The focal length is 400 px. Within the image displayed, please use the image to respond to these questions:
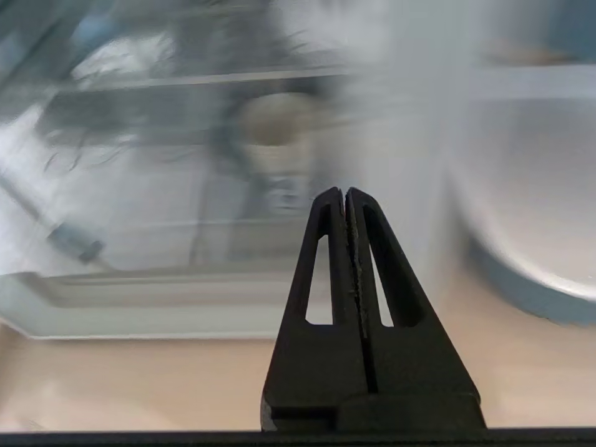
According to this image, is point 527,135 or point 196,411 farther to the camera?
point 527,135

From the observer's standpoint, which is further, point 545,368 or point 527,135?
point 527,135

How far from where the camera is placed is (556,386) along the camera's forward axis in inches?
13.56

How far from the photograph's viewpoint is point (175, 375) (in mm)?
386

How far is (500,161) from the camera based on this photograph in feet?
1.63

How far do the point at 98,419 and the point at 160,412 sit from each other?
0.06 m

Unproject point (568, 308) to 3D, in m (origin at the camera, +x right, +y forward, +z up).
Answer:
(0.243, 0.354, -0.076)

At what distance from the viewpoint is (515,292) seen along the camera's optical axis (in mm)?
379

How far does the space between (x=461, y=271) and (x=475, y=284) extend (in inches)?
0.72

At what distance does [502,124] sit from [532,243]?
18.7 centimetres

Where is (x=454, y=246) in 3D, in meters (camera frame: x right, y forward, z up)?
(0.169, 0.431, -0.025)

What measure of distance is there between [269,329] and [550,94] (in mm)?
494

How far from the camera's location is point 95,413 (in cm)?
37.3

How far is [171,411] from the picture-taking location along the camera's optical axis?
0.37 meters

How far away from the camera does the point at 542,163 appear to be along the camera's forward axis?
490 mm

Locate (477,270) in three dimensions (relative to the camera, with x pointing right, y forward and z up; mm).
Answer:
(187, 414, -48)

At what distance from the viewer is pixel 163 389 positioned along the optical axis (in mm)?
380

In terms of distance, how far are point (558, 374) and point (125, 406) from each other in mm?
390

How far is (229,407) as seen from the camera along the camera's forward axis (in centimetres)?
36.4

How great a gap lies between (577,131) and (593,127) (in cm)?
2.3
